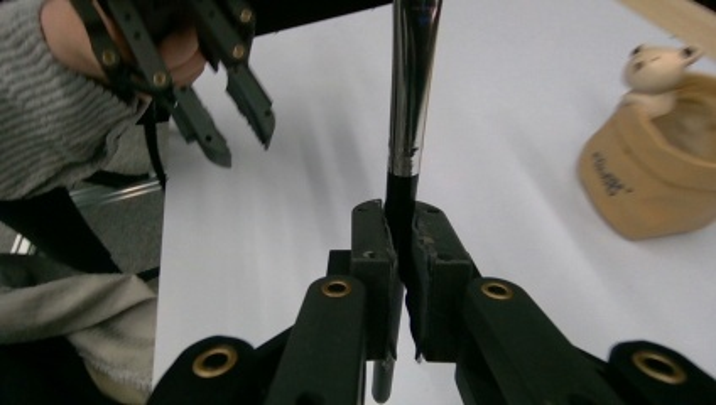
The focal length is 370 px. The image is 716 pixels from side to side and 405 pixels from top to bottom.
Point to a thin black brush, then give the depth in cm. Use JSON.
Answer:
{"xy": [411, 102], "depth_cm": 7.3}

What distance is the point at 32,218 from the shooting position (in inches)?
16.31

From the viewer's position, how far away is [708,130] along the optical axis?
22.6 cm

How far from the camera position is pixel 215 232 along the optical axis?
289 millimetres

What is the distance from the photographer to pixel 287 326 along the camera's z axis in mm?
239

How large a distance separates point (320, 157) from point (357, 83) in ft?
0.341

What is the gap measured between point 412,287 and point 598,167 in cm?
22.0

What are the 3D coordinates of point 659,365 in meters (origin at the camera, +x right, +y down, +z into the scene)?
(0.045, 0.024, 0.055)

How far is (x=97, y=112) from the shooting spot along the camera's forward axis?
25.6 centimetres

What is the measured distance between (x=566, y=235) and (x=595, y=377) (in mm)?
231

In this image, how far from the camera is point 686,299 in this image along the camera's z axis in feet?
0.707

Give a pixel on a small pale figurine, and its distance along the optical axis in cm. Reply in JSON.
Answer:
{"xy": [656, 66], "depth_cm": 19.2}

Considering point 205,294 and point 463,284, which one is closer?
point 463,284

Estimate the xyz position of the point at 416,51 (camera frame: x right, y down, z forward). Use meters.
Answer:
(0.011, -0.027, 0.066)

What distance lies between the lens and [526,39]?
1.262 ft

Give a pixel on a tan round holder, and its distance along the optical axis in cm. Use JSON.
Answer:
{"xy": [649, 184], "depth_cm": 20.6}

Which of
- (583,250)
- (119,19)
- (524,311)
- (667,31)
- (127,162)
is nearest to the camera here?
(524,311)

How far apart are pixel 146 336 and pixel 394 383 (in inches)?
9.76

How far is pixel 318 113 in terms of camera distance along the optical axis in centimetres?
35.6
